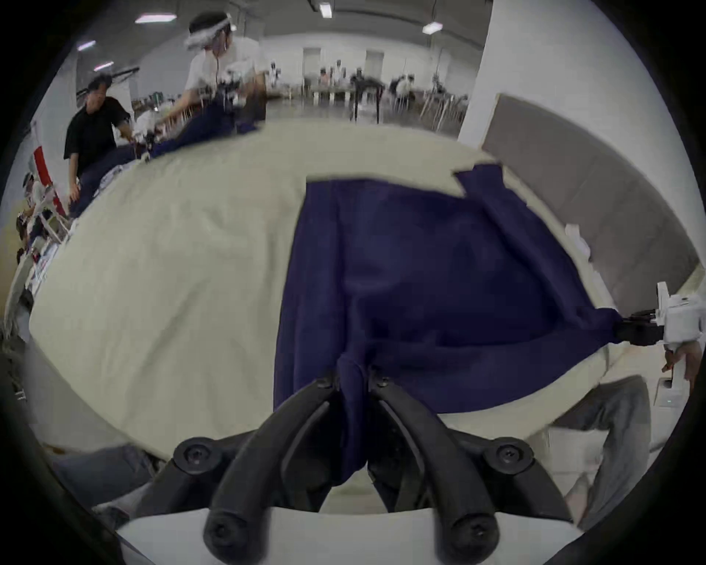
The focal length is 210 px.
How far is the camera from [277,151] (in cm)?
41.3

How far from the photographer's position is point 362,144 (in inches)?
18.49

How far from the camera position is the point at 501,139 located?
734mm

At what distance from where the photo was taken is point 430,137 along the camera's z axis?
0.638 metres

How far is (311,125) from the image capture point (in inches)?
22.88

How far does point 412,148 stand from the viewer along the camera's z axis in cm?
50.2

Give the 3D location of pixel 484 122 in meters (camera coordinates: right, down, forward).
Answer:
(0.878, -1.075, 0.935)

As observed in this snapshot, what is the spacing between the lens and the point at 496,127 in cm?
75.6

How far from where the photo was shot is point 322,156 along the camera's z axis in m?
0.397

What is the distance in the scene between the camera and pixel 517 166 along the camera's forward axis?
687 millimetres

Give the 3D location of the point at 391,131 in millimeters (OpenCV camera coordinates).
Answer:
(133, -536, 606)
